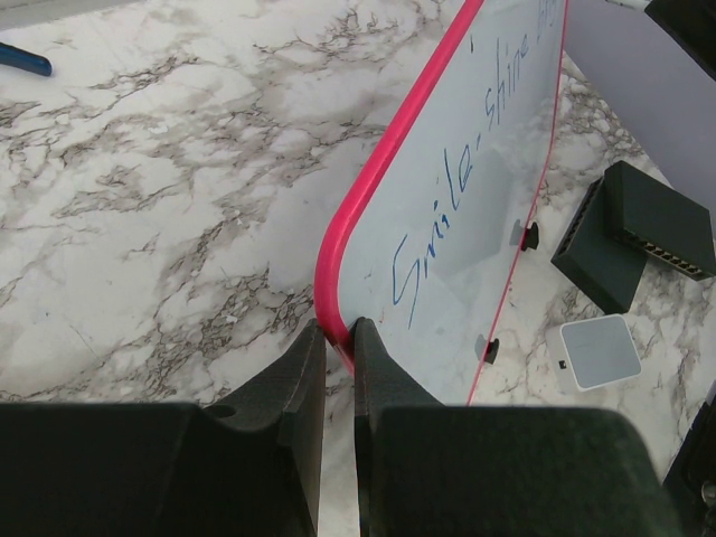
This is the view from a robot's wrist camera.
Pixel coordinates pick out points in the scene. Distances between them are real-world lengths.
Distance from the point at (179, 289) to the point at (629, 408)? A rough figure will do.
0.48 m.
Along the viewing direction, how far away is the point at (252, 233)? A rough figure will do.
0.38 m.
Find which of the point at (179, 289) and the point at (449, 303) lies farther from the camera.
The point at (179, 289).
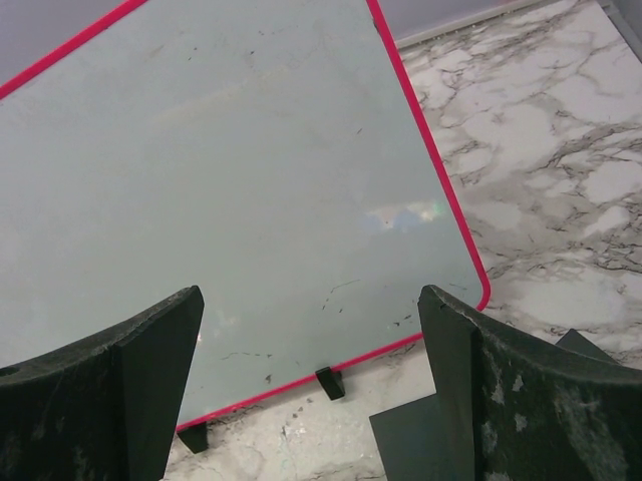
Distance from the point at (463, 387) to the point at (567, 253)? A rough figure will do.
0.29 m.
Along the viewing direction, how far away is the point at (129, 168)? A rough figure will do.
0.26 m.
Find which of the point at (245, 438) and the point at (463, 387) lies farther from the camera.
The point at (245, 438).
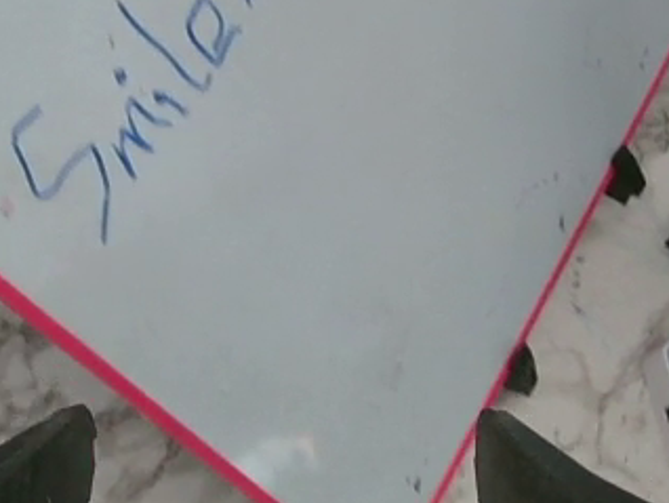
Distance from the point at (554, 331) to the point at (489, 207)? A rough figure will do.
0.11 m.
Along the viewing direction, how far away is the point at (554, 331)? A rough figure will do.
0.48 m.
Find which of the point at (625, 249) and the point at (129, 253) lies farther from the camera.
The point at (625, 249).
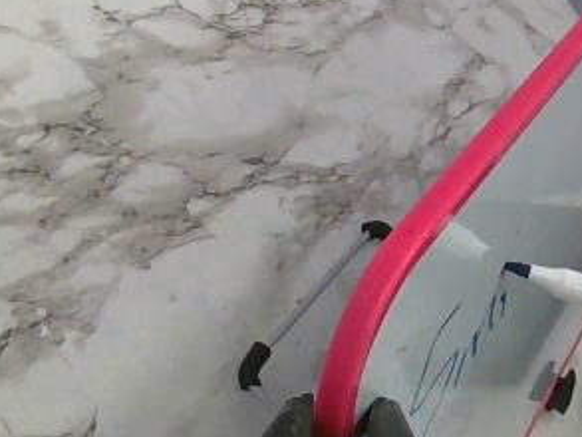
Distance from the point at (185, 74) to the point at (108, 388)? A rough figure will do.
0.20 m.
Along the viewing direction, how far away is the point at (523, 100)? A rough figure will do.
0.16 m.
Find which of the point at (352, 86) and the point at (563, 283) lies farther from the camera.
The point at (352, 86).
